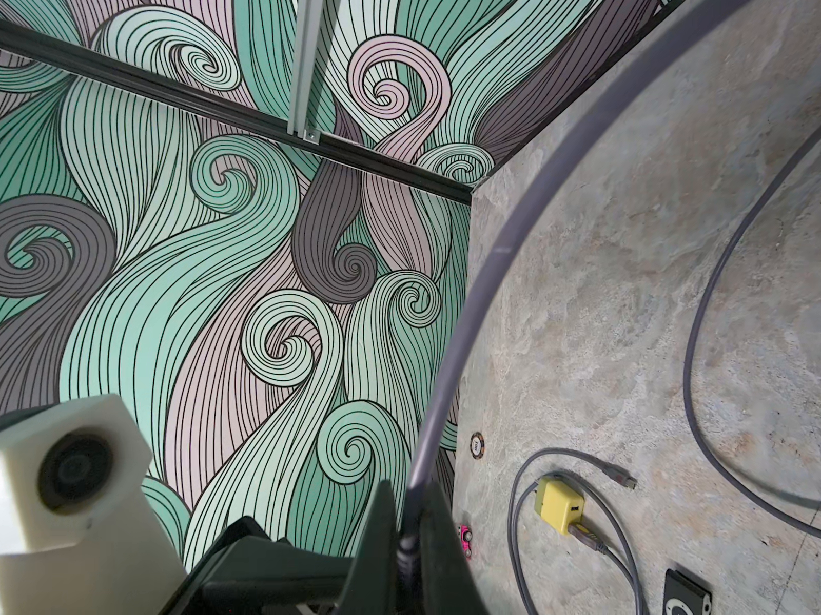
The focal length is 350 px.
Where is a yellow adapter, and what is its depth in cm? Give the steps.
Pixel: (559, 505)
Edges: (544, 519), (570, 487)
Apparent span = sqrt((570 - 544)^2 + (519 - 487)^2) = 41 px
Physical span ≈ 4.6 cm
Depth = focal length * physical span / apparent span = 350 * 4.6 / 41 = 39.3 cm
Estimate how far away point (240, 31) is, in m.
0.498
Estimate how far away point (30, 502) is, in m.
0.089
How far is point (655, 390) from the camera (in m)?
0.332
